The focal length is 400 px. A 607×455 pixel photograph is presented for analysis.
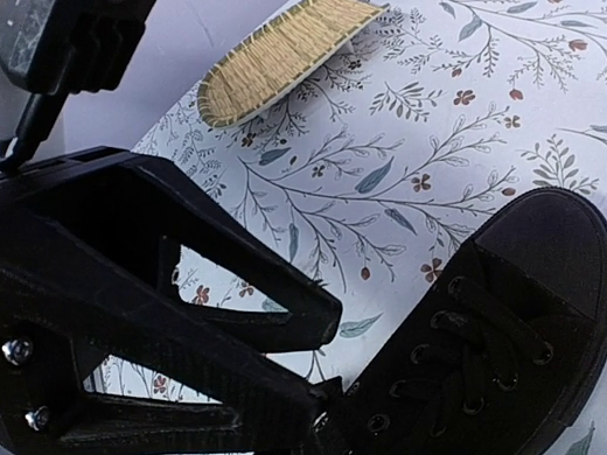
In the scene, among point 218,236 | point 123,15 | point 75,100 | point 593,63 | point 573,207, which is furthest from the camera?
point 75,100

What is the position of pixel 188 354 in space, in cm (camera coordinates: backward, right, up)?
(-6.8, -2.1, -2.3)

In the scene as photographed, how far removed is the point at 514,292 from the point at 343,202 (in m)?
0.151

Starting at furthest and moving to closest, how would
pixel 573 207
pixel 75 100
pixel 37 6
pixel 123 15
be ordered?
1. pixel 75 100
2. pixel 573 207
3. pixel 123 15
4. pixel 37 6

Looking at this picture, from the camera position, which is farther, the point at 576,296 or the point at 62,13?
the point at 576,296

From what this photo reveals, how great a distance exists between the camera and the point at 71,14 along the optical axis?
0.065m

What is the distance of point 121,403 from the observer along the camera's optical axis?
0.087 m

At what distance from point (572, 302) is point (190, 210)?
139mm

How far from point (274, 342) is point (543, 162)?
19.1 cm

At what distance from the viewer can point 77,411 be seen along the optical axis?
8.2 cm

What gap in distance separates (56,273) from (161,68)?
60.8 cm

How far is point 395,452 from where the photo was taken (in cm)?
12.4

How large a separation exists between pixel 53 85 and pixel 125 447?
0.084 metres

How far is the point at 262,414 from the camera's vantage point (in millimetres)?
73

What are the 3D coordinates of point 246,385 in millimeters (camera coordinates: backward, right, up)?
(-71, -11, -30)

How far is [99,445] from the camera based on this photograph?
75mm

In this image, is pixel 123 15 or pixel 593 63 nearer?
pixel 123 15

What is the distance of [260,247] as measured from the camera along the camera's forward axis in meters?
0.109

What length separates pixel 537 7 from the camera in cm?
26.8

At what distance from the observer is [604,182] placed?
0.178m

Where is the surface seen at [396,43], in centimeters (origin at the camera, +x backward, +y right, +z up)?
(-34.0, 8.8, 17.2)

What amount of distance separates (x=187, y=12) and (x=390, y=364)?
0.598 m

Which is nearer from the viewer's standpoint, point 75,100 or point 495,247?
point 495,247
